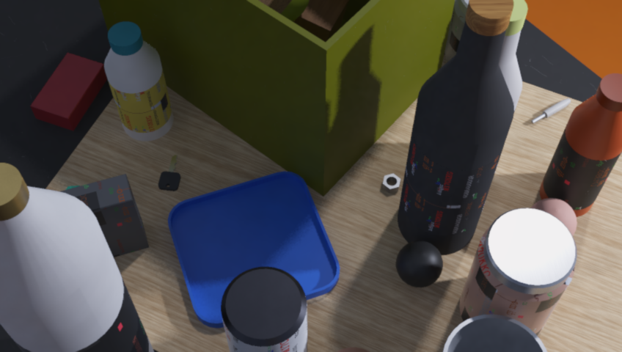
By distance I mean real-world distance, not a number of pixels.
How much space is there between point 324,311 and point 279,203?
0.394 ft

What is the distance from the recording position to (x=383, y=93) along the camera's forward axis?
81.8 cm

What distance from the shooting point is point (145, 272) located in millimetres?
803

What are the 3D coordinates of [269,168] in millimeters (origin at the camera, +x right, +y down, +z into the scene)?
(-42, -8, 865)

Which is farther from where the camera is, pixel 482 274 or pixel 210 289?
pixel 210 289

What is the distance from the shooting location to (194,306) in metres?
0.77

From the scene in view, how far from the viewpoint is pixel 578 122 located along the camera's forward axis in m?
0.74

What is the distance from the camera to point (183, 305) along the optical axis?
0.79 meters

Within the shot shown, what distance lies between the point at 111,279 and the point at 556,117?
0.52 m

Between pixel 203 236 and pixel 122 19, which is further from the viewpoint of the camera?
pixel 122 19

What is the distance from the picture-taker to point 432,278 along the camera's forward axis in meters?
0.77

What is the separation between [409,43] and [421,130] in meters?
0.15

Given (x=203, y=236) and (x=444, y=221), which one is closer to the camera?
(x=444, y=221)

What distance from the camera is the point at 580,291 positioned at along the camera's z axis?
2.600 ft

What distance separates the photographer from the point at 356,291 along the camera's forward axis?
793 millimetres

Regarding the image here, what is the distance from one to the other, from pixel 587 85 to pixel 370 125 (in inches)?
10.16

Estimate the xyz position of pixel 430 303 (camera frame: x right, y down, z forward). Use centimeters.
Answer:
(11.0, 11.7, 78.6)
